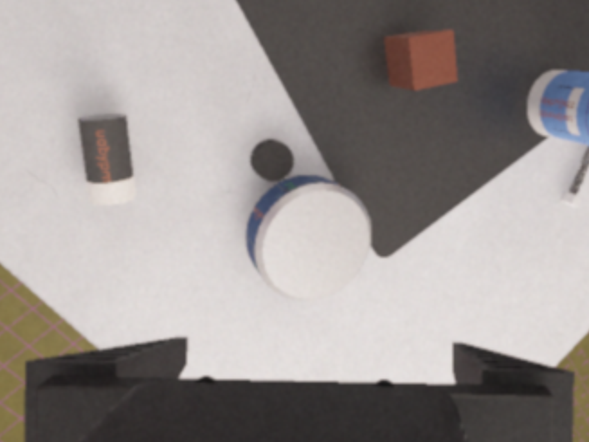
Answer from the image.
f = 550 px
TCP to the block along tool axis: 23.0 cm
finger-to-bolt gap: 41.8 cm
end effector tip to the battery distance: 22.0 cm
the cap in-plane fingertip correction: 5.5 cm left and 5.2 cm up
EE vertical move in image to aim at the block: Up
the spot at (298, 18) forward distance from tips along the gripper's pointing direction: 22.3 cm
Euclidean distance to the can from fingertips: 22.1 cm
